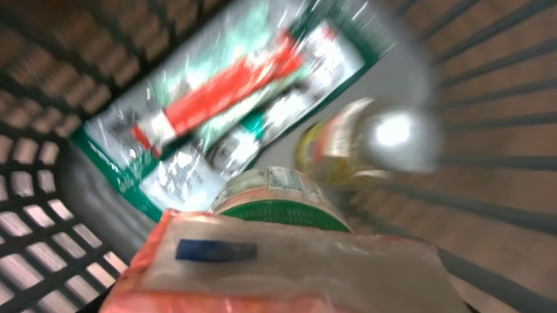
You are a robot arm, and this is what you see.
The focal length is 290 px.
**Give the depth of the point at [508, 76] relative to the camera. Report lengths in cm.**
22.1 cm

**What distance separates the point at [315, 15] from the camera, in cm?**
28.3 cm

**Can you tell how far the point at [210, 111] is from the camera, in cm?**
23.6 cm

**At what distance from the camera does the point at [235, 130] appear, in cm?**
26.9 cm

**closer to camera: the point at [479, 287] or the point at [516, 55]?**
the point at [479, 287]

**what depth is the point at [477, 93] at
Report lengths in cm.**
24.4 cm

